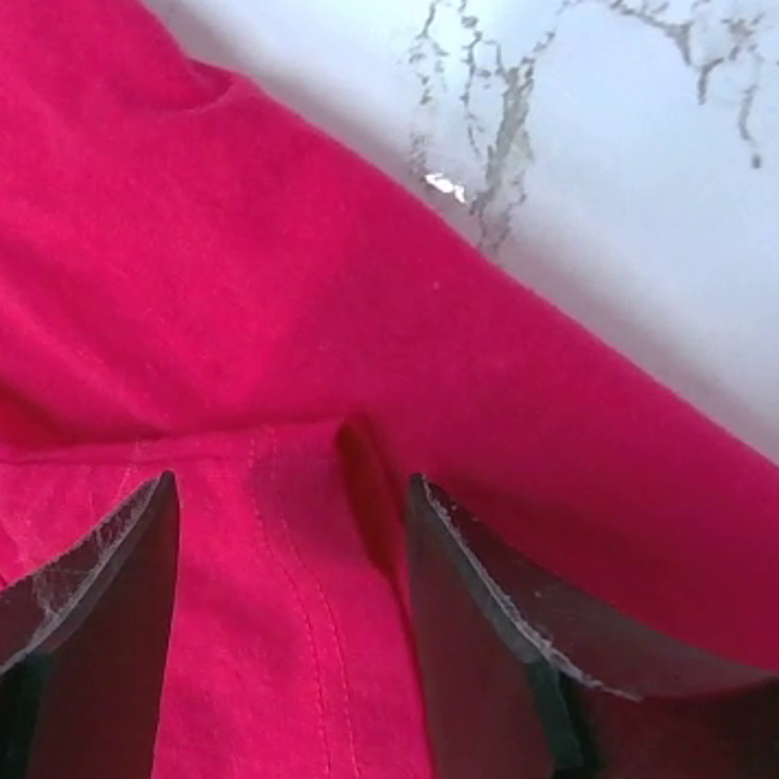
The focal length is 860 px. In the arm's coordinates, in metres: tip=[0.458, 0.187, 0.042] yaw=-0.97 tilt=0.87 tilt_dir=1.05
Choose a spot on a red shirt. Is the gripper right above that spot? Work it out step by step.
Red shirt: pixel (42, 191)
Where the gripper would land: (314, 495)
Error right in the image ≈ -0.072 m
Error up in the image ≈ 0.061 m
Image right, in the arm's axes = (cos(yaw), sin(yaw)) = (cos(-0.97), sin(-0.97)) = (0.565, -0.825)
Image up, in the arm's axes = (-sin(yaw), cos(yaw)) = (0.825, 0.565)
Move = error right · image right + error up · image up = -0.072 · (0.565, -0.825) + 0.061 · (0.825, 0.565) = (0.010, 0.094) m
Target = tip + move = (0.458, 0.187) + (0.010, 0.094) = (0.468, 0.281) m
Length of the move = √(0.010² + 0.094²) = 0.095 m
Lined up (within 0.02 m)? 0.095 ≥ 0.02, so no
